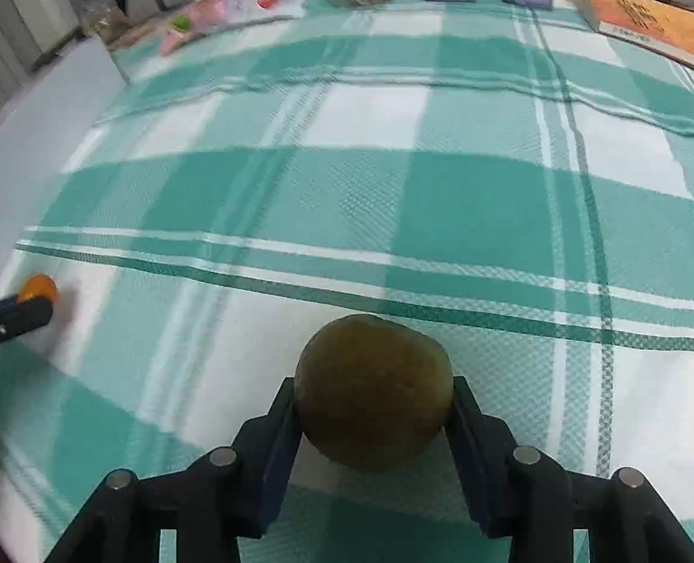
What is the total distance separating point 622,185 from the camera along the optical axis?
0.154 m

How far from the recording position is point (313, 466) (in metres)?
0.123

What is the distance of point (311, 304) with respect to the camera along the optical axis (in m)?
0.157

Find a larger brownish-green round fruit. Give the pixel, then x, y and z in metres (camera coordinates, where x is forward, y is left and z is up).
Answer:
(374, 390), at (0.091, -0.007, -0.028)

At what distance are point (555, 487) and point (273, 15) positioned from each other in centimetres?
49.9

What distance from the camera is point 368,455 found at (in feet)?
0.304

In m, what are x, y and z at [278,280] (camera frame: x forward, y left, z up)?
(0.167, 0.032, 0.001)

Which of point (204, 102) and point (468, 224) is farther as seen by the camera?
point (204, 102)

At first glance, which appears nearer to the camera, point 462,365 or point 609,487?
point 609,487

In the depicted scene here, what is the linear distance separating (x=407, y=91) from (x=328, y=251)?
139 millimetres

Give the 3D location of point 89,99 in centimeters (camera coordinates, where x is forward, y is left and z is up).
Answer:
(32.6, 32.3, 22.7)

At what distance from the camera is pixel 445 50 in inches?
9.85

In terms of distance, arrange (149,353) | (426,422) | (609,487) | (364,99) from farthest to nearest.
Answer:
(364,99), (149,353), (426,422), (609,487)

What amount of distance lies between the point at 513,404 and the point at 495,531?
6.8 cm

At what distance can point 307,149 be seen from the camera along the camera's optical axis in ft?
0.689

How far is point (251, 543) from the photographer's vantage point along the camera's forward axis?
4.36 inches

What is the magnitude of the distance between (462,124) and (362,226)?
9.4cm

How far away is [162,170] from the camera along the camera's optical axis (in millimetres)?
238

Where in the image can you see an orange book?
[645,20]
